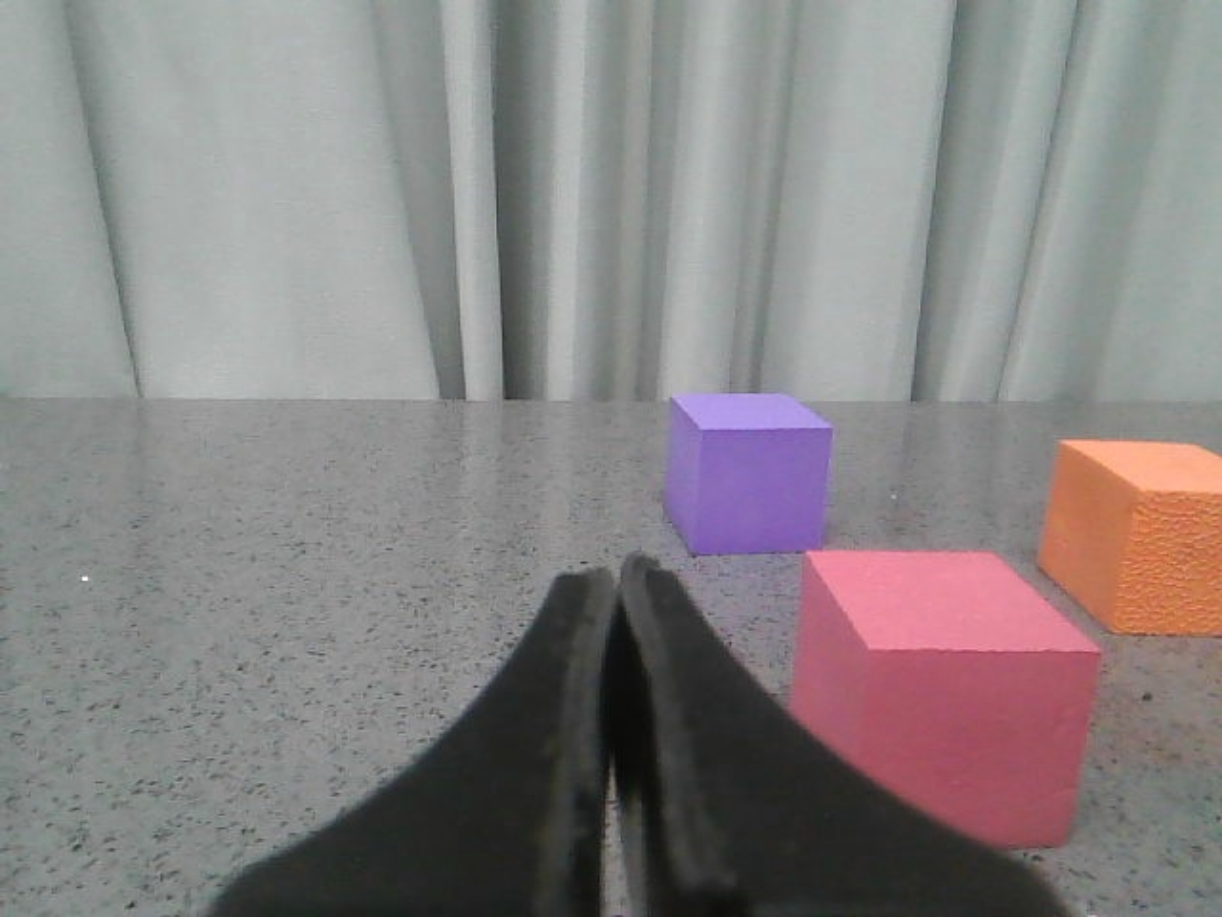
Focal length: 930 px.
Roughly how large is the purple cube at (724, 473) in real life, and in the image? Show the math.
Actual size: about 7.9 cm
Opposite edges: (667, 473), (827, 473)
Size in pixels = 827 - 667 = 160 px
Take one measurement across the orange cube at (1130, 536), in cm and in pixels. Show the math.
Actual size: about 8.2 cm
Opposite edges: (1130, 442), (1130, 633)
Size in pixels = 633 - 442 = 191 px
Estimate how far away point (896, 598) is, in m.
0.257
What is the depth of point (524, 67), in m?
0.634
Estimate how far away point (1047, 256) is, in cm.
69.0
